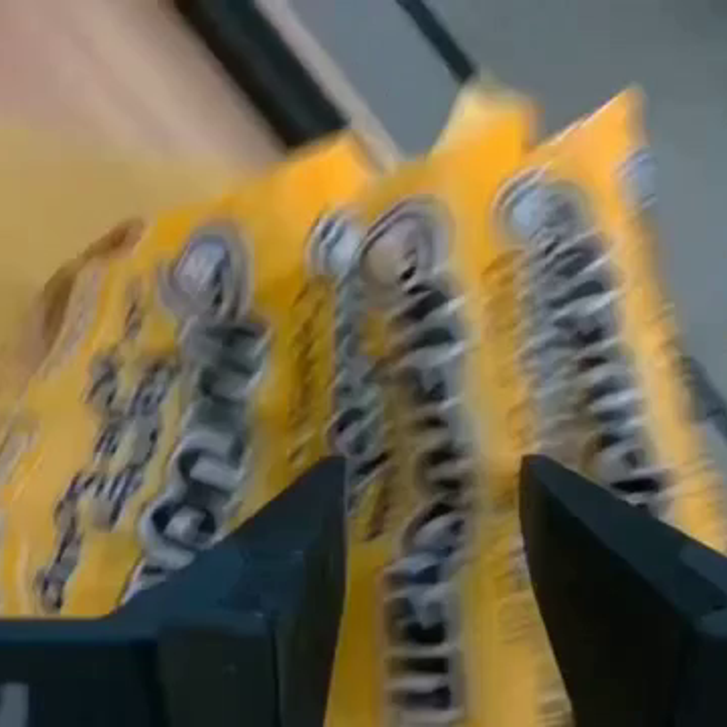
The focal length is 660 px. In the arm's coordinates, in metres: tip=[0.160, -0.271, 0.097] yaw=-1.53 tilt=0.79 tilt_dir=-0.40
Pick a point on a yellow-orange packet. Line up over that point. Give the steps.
Yellow-orange packet: at (435, 455)
Going straight down, the gripper lands at: (435, 480)
Error right in the image ~ 0.000 m
Error up in the image ~ 0.004 m
Image right, in the arm's axes = (cos(yaw), sin(yaw)) = (cos(-1.53), sin(-1.53)) = (0.041, -0.999)
Image up, in the arm's axes = (-sin(yaw), cos(yaw)) = (0.999, 0.041)
Move = error right * image right + error up * image up = 0.000 * (0.041, -0.999) + 0.004 * (0.999, 0.041) = (0.004, 0.000) m
New position = tip + move = (0.160, -0.271) + (0.004, 0.000) = (0.164, -0.271) m
Length of the move = sqrt(0.004**2 + 0.000**2) = 0.004 m
Lined up before the move (within 0.02 m)? 0.004 < 0.02, so yes
